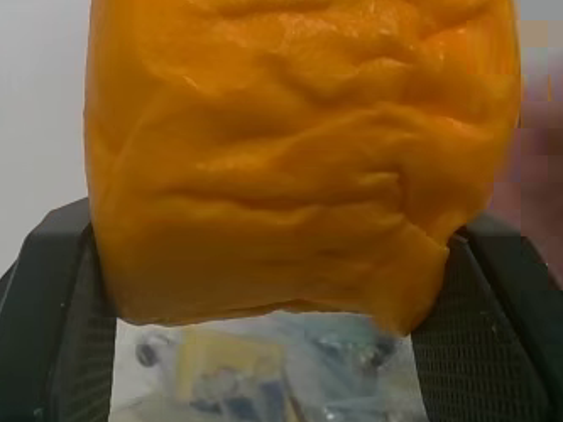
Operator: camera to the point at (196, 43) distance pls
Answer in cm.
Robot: around 7.0 centimetres
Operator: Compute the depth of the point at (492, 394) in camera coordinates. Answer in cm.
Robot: around 7.8 centimetres
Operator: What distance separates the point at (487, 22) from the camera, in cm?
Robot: around 8.2 centimetres
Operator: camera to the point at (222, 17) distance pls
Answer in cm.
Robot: around 7.1 centimetres
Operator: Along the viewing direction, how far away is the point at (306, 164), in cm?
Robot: around 7.5 centimetres
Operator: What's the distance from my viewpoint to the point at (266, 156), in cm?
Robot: around 7.4 centimetres
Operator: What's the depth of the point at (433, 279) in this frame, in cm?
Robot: around 8.8 centimetres
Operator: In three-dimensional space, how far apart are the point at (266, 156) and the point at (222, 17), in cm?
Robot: around 1.6 centimetres
